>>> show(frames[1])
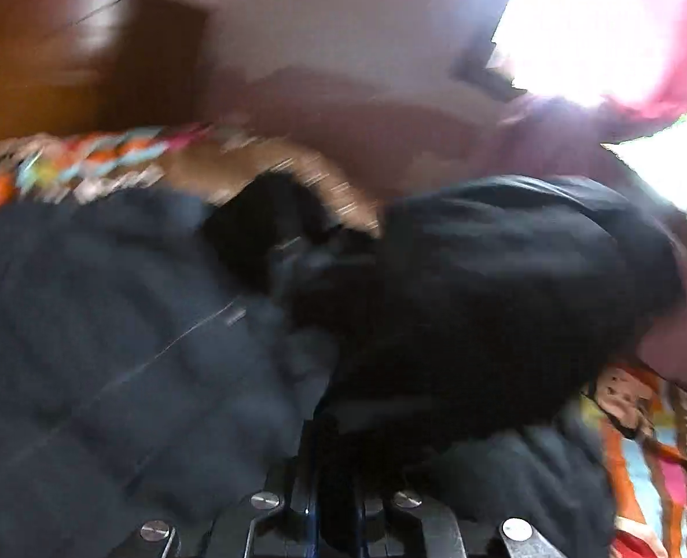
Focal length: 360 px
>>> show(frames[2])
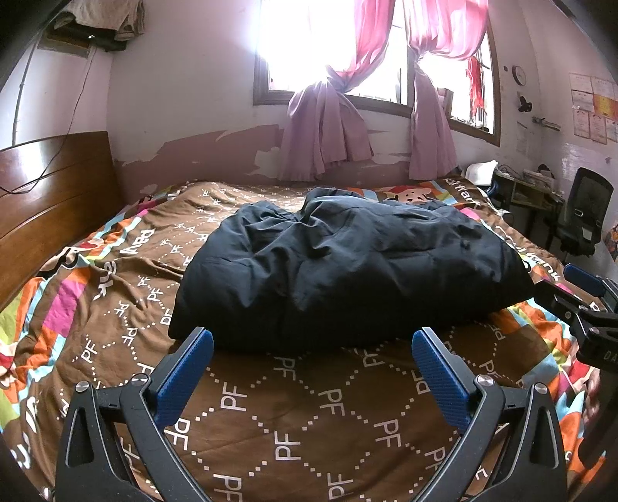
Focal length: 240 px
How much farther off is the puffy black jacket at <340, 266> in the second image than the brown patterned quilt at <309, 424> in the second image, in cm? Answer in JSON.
{"estimate_cm": 6.5}
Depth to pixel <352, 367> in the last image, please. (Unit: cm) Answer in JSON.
{"estimate_cm": 24.6}
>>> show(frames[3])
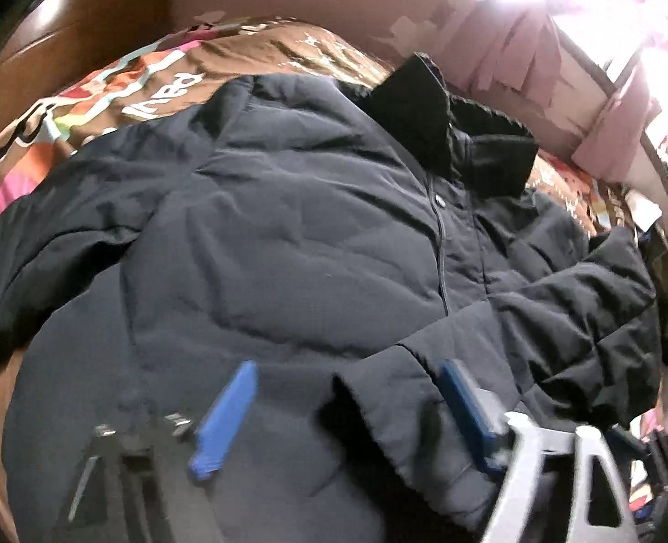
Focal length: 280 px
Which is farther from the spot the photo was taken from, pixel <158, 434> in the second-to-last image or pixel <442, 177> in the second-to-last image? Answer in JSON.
{"estimate": "pixel <442, 177> in the second-to-last image"}
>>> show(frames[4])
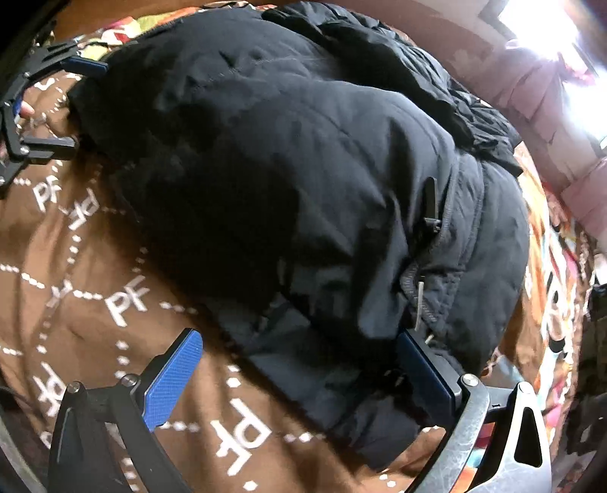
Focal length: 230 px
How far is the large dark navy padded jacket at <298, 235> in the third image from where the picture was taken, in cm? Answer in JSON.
{"estimate_cm": 16.0}
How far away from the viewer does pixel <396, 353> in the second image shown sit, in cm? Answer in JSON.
{"estimate_cm": 25.4}
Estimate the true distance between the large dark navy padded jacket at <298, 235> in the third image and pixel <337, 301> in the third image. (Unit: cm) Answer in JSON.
{"estimate_cm": 4.5}
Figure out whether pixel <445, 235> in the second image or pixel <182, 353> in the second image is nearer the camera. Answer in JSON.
{"estimate": "pixel <182, 353> in the second image"}
